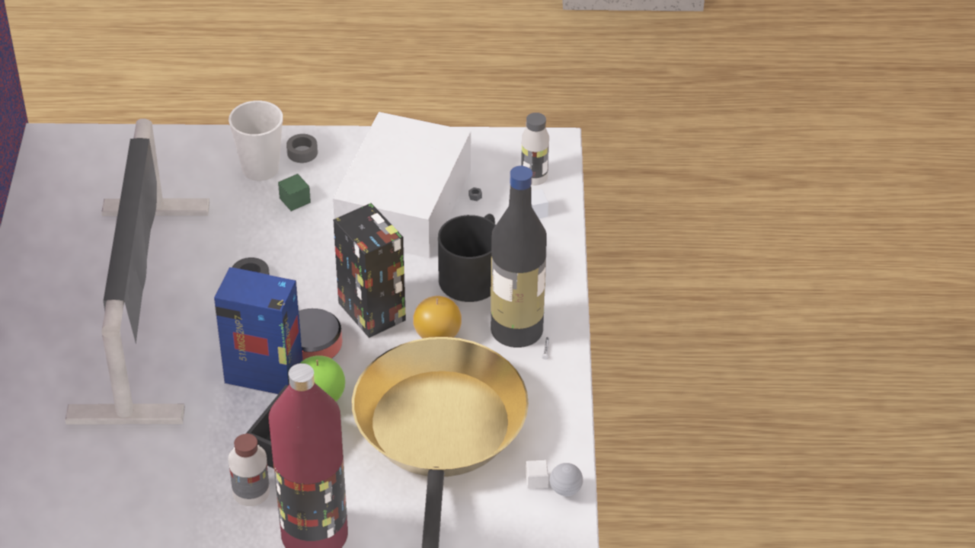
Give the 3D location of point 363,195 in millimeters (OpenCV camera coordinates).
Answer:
(-183, -116, 3029)

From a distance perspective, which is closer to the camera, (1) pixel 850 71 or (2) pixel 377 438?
(2) pixel 377 438

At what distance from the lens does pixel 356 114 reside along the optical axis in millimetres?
4729

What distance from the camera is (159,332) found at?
2939mm

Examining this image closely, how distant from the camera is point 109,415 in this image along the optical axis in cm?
281.2

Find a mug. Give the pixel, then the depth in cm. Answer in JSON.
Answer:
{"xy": [465, 257], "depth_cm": 292.6}

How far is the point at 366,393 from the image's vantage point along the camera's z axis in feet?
9.27

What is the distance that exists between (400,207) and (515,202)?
0.993 feet

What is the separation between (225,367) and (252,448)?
0.725 feet

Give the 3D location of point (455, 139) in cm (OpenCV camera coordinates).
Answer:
(-4.8, -20.4, 311.9)

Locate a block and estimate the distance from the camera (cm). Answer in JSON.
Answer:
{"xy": [537, 474], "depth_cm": 272.4}

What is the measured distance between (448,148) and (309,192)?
22.1 centimetres

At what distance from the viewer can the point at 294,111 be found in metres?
4.74

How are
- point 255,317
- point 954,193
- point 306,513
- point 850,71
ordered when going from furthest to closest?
point 850,71 > point 954,193 > point 255,317 > point 306,513

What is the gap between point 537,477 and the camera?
2724 mm

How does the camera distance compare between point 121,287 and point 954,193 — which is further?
point 954,193

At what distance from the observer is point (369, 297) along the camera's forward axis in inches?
113.27

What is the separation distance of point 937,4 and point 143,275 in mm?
2772

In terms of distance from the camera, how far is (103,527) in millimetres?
2689
